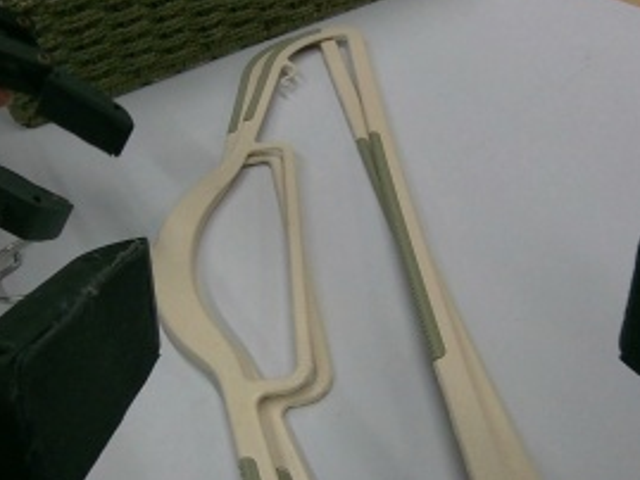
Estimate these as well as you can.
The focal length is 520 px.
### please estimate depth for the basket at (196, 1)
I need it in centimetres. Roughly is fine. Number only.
35

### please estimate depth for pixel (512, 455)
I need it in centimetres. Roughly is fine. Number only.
18

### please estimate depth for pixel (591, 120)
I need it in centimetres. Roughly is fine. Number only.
30

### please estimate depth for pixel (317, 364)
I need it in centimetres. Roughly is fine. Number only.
21

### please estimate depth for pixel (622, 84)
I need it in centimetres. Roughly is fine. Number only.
33

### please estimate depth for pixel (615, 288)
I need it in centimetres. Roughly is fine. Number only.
22

